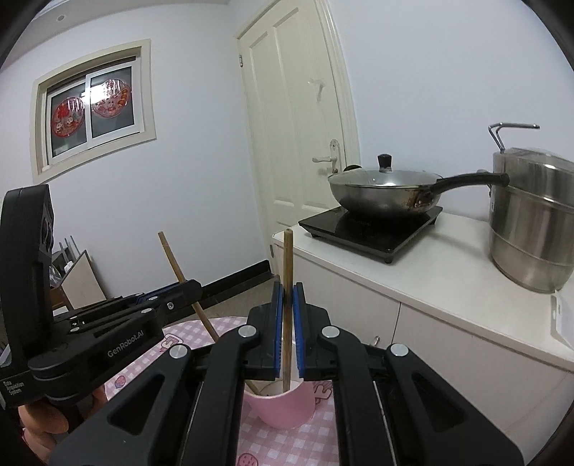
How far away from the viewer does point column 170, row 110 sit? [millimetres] 1211 mm
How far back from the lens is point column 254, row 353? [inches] 2.9 in
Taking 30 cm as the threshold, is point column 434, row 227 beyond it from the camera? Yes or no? yes
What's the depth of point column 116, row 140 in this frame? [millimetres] 1062 mm
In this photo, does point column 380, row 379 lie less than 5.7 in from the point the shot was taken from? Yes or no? yes
